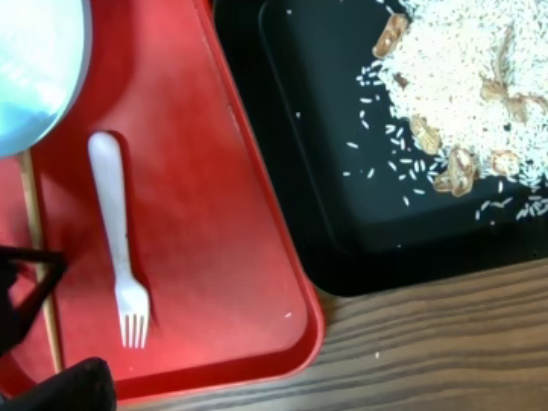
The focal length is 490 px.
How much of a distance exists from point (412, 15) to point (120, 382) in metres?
0.352

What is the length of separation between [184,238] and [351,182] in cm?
12.6

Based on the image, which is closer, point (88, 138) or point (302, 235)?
point (302, 235)

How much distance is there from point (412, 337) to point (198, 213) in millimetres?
167

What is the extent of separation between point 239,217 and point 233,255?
2.9 cm

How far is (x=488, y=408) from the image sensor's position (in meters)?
0.318

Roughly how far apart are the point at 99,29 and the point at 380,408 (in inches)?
12.43

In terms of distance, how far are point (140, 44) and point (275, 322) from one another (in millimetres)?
203

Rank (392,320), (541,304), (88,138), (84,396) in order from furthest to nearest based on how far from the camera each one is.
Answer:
(88,138) → (392,320) → (541,304) → (84,396)

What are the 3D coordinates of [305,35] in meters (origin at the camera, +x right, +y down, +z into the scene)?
(0.019, -0.097, 0.282)

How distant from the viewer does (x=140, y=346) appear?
39.6 cm

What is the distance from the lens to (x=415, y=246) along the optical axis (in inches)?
11.74

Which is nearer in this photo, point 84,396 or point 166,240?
point 84,396

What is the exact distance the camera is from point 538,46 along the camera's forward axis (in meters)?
0.240

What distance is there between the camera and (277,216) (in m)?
0.324

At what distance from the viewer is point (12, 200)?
1.287 feet

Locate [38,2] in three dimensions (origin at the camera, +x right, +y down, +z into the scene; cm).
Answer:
(-14.3, -12.5, 32.6)

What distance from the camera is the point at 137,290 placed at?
0.375m

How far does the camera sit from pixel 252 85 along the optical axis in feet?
0.943

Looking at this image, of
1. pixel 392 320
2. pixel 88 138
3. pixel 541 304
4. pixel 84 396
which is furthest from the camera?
pixel 88 138

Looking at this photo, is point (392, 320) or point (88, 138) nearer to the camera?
point (392, 320)

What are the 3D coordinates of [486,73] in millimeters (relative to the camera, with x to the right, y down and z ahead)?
(115, -72, 252)

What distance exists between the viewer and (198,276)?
1.181 ft
